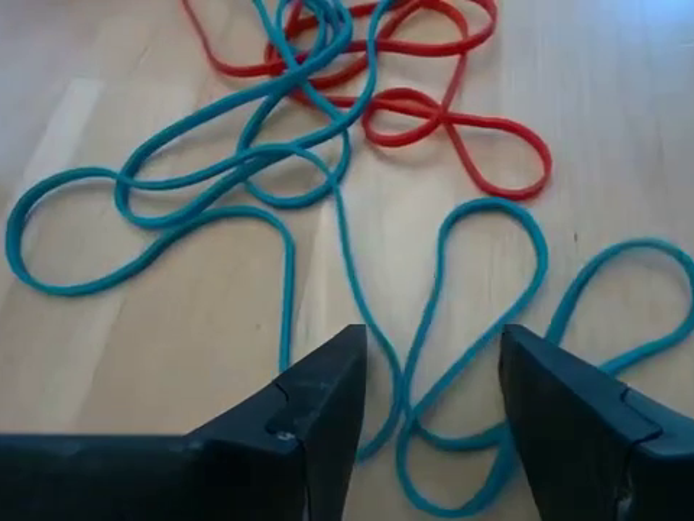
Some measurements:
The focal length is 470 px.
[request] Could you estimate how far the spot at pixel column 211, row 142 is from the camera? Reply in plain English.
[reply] Its depth is about 0.146 metres.
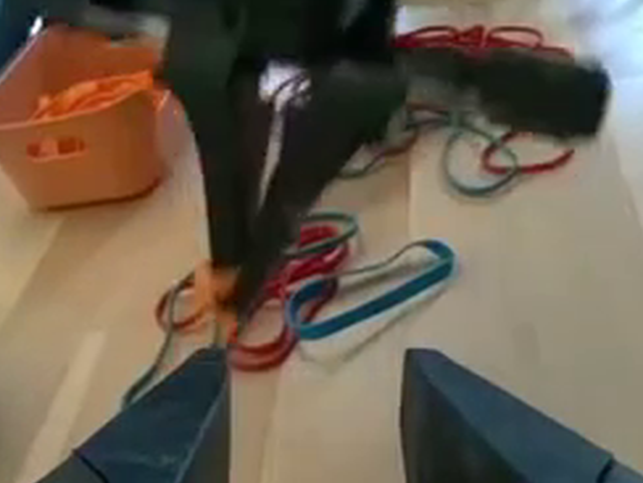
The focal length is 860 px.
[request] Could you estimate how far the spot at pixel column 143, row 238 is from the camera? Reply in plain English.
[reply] Its depth is about 0.421 metres.
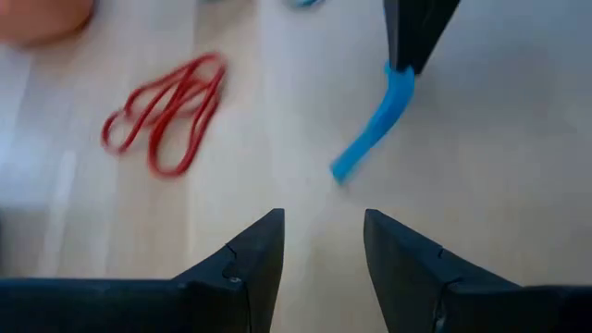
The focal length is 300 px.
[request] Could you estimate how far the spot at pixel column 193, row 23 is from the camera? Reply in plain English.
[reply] Its depth is about 0.209 metres.
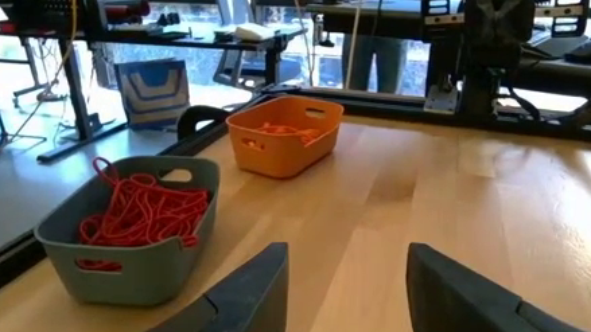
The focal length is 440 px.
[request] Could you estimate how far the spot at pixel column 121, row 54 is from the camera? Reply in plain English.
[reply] Its depth is about 3.158 metres.
